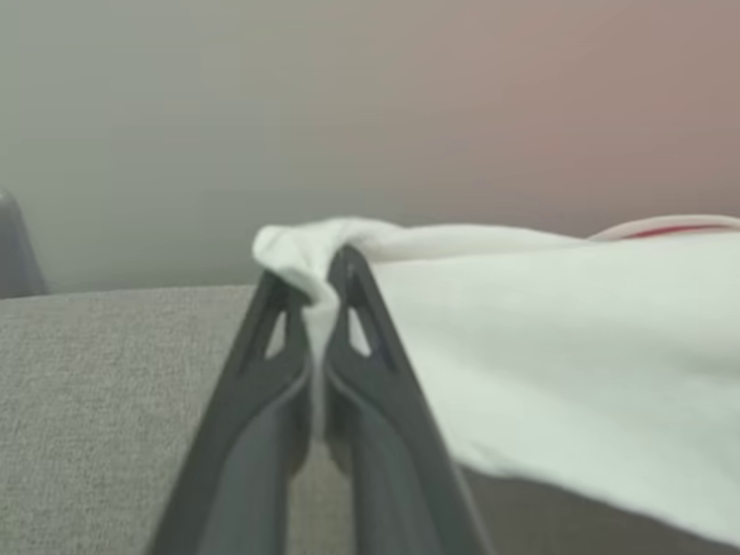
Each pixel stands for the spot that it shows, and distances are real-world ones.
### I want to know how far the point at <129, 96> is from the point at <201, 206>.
around 3.9 inches

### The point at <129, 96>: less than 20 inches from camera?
yes

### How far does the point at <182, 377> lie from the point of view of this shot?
around 8.8 inches

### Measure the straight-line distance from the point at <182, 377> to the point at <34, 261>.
around 13.9 inches

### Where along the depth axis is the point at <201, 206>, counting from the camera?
around 19.2 inches

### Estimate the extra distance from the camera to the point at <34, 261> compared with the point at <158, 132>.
around 2.9 inches

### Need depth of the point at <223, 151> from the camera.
around 17.9 inches

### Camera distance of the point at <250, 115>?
around 17.1 inches

